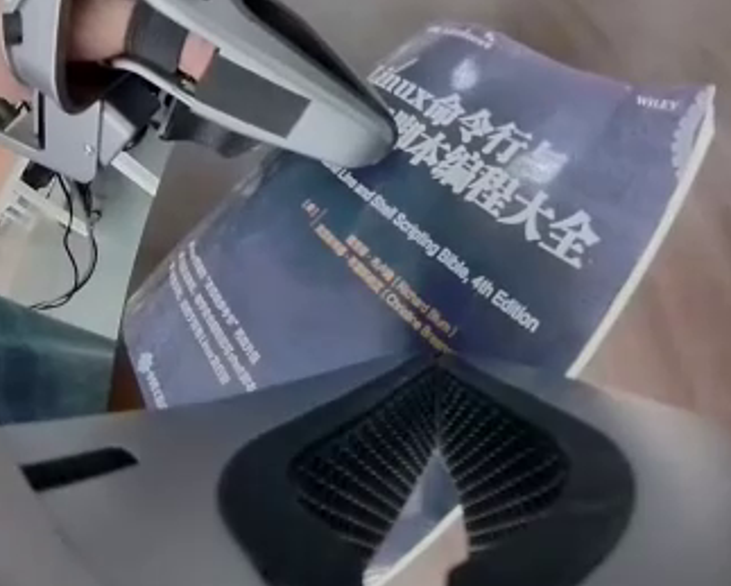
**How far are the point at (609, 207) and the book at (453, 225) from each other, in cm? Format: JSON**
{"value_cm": 6.4}

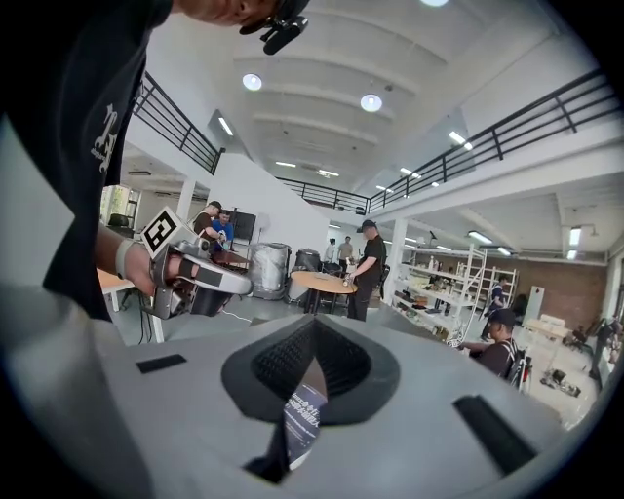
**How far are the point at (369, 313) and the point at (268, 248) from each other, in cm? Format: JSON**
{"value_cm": 258.3}

